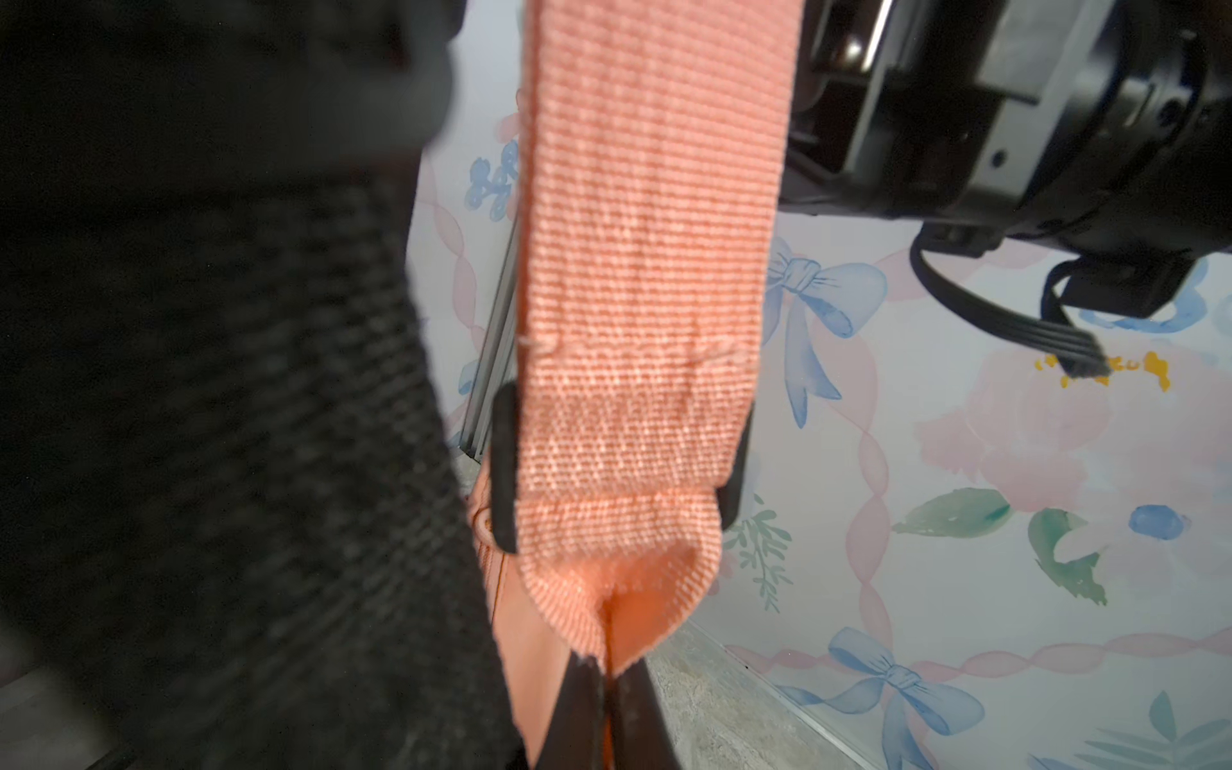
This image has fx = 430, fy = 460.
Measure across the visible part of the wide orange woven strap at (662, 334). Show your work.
True size ~ 3.6 cm
Edges: (520, 328), (759, 339)
Apparent size = sqrt((759 - 520)**2 + (339 - 328)**2) = 239 px
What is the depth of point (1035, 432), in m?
0.36
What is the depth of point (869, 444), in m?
0.42
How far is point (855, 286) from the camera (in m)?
0.39
